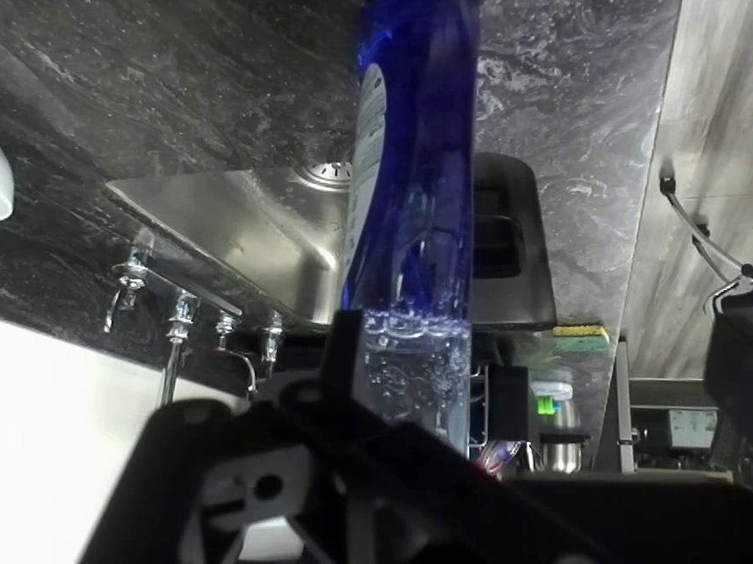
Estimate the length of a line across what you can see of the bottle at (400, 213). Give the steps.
Actual span: about 5.5 cm
Edges: (349, 212), (472, 215)
Apparent span = sqrt((472 - 349)^2 + (215 - 212)^2) = 123 px
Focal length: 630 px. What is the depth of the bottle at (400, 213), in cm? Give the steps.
Depth = focal length * actual span / apparent span = 630 * 5.5 / 123 = 28.2 cm
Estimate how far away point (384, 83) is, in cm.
29.9
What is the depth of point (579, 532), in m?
0.075
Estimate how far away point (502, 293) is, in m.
0.981
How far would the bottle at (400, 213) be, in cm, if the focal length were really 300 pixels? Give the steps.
Depth = focal length * actual span / apparent span = 300 * 5.5 / 123 = 13.4 cm
